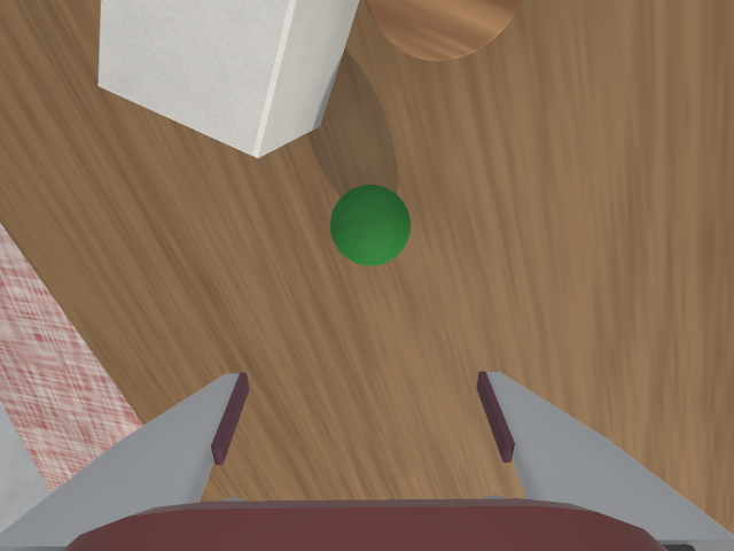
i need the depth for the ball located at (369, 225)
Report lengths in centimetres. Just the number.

16

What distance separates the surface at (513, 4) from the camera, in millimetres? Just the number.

116

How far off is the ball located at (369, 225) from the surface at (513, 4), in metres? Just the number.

0.08

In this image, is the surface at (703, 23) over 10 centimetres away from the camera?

Yes.

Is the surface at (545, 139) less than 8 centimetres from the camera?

No.

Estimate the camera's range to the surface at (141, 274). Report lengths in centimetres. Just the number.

24

